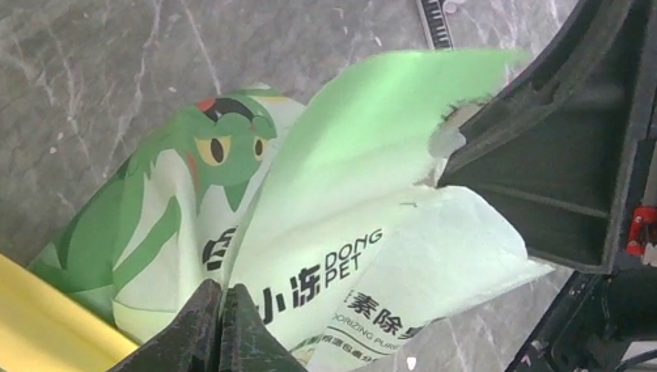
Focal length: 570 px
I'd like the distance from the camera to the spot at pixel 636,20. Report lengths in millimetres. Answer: Estimated at 170 millimetres.
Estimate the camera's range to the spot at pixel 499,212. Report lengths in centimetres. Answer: The depth is 22.0 centimetres.
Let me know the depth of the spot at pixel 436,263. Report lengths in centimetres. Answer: Looks like 23.0 centimetres.
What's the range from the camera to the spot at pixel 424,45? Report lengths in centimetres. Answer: I'd estimate 52.2 centimetres.
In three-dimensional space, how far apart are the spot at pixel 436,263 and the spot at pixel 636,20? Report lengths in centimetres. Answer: Close to 10.5 centimetres.
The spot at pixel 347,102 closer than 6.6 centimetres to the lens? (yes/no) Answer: No
